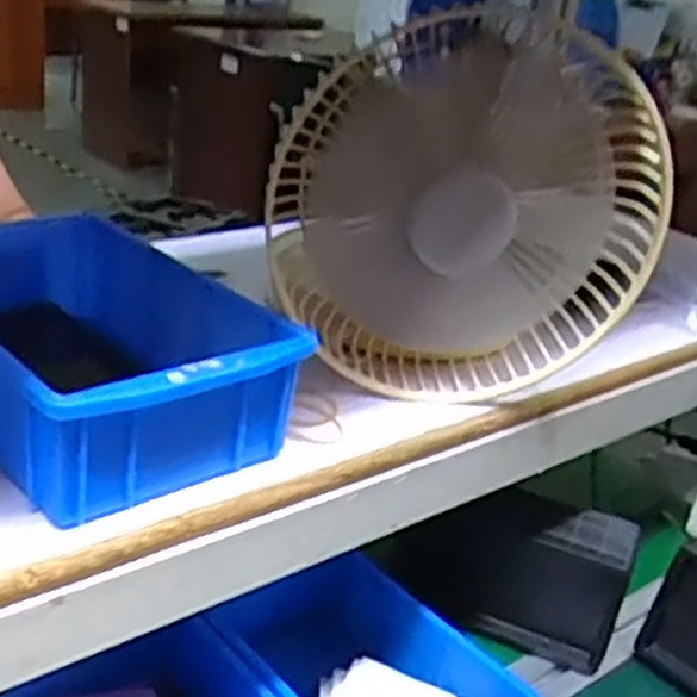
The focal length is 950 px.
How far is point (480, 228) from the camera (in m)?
0.466
